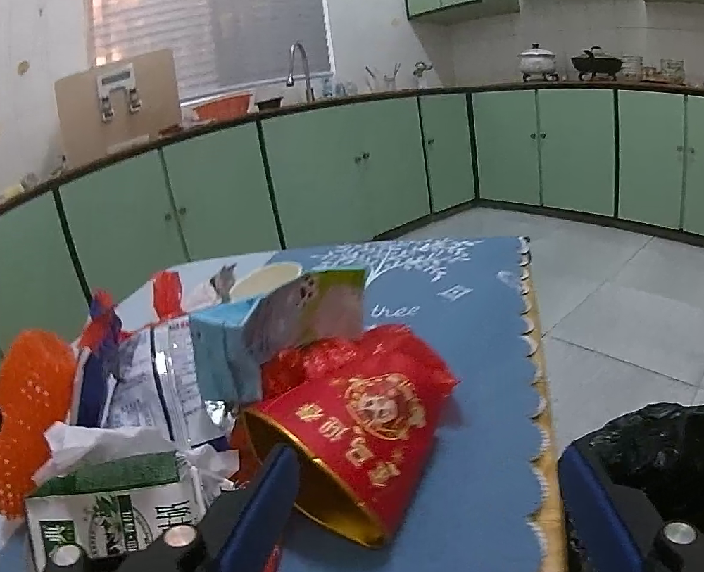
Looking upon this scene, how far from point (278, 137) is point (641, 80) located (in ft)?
5.910

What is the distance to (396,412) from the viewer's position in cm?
19.6

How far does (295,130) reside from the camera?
1.846 metres

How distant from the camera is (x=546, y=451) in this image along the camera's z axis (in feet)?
0.704

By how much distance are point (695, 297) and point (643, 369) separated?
56.3 cm

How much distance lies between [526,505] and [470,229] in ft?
7.253

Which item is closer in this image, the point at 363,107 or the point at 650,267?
the point at 650,267

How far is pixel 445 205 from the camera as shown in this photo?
2525 millimetres

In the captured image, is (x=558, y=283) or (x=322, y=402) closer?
(x=322, y=402)

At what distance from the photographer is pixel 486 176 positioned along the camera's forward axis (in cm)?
257.8

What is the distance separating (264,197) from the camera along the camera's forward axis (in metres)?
1.843

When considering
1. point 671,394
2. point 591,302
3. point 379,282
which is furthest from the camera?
point 591,302

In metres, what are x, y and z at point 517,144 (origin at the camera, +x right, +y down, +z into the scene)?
(0.931, -0.850, 2.307)

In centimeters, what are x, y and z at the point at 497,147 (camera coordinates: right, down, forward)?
(84.6, -86.0, 242.9)

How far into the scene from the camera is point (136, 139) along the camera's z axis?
1640 mm

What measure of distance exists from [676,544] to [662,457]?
1.693 ft

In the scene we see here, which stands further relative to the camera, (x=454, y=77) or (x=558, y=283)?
(x=454, y=77)

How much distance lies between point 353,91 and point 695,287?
2.222 m

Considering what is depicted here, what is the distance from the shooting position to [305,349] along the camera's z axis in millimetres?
255

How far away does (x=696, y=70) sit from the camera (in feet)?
5.382

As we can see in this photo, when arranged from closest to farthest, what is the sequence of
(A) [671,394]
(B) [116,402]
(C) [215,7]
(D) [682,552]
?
1. (D) [682,552]
2. (B) [116,402]
3. (A) [671,394]
4. (C) [215,7]

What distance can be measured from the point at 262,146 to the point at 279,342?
1.712 metres

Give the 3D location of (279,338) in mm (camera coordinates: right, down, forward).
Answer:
(-40, 28, 232)
